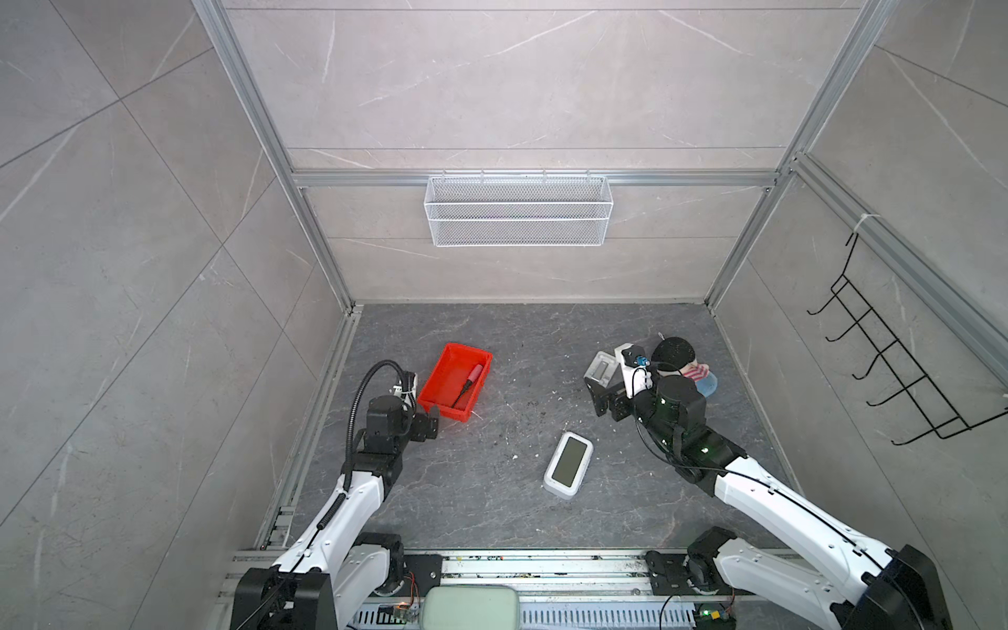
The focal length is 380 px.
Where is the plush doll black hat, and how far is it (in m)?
(672, 352), 1.000 m
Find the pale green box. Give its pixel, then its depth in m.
(444, 606), 0.696 m
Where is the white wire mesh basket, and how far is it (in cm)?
(456, 217), 95.9 cm
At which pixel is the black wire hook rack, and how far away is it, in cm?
(944, 420), 59.3 cm
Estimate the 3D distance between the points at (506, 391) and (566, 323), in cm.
30.9
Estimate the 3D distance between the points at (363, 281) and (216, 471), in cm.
64.3
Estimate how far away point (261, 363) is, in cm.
86.3
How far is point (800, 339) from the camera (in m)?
0.924
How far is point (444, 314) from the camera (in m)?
1.208
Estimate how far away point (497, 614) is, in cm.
68.0
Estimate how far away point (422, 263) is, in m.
1.146
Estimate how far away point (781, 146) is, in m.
0.904
